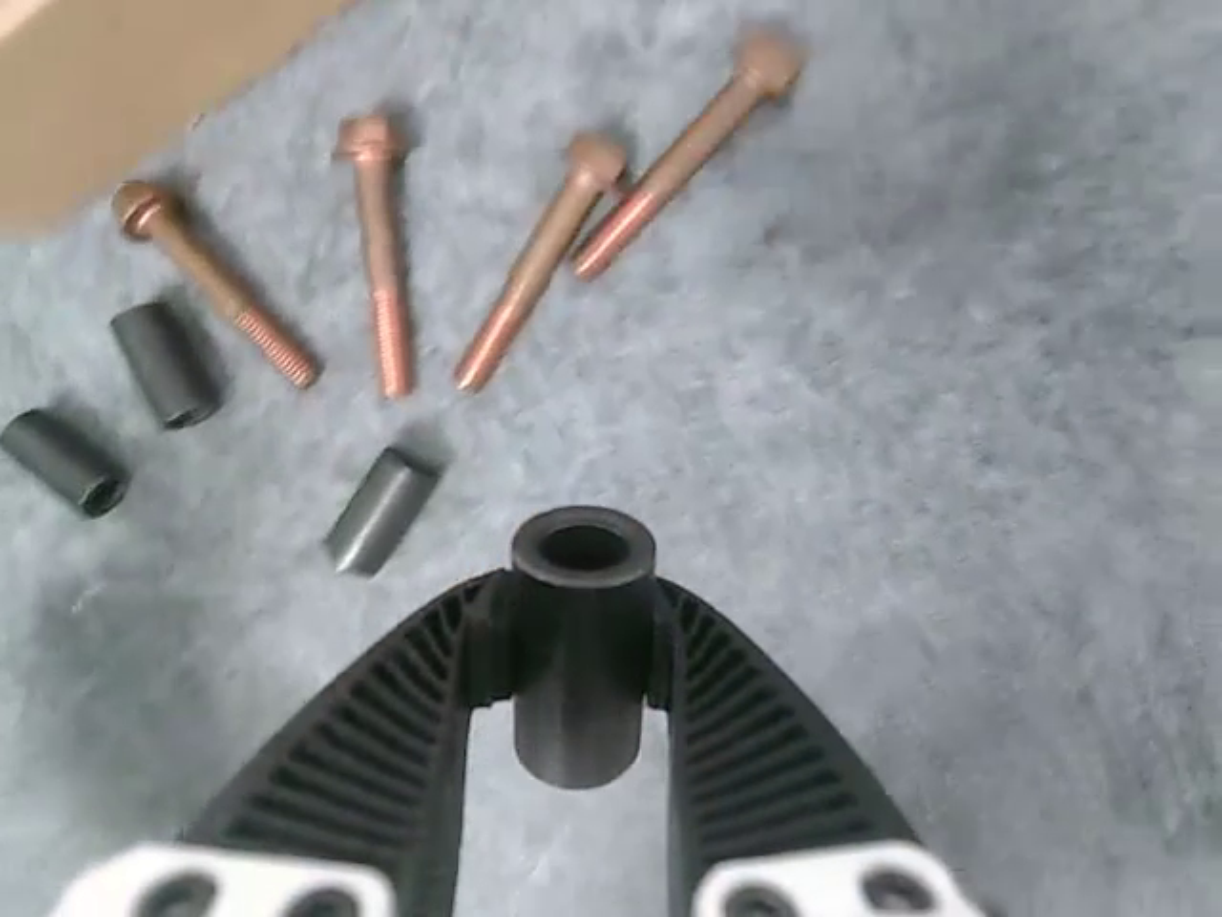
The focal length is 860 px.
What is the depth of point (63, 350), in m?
0.27
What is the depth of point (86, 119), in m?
0.22
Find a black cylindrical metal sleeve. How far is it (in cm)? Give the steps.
Pixel: (52, 449)
Edge pixels: (47, 483), (85, 436)
Size in the image = √((85 − 47)² + (483 − 436)²) = 60 px
Real size ≈ 1.7 cm
Distance = focal length × real size / size in the image = 860 × 1.7 / 60 = 24.4 cm
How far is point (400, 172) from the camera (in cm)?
24.6
